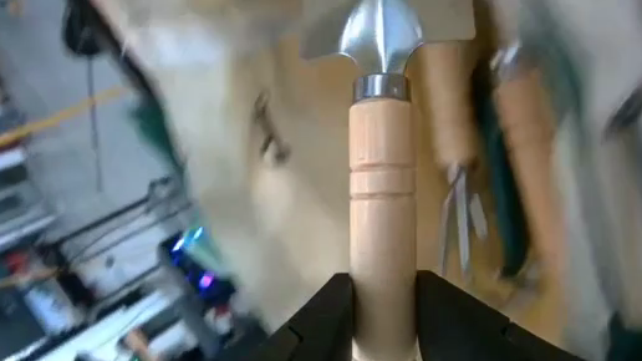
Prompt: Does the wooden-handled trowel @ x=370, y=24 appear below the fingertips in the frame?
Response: No.

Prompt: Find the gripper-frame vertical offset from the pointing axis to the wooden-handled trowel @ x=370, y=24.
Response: It's 6.6 cm up in the gripper's frame.

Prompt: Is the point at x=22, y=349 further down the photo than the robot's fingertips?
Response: Yes.

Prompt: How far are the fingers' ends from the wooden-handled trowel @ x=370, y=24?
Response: I'd put it at 6.7 cm.

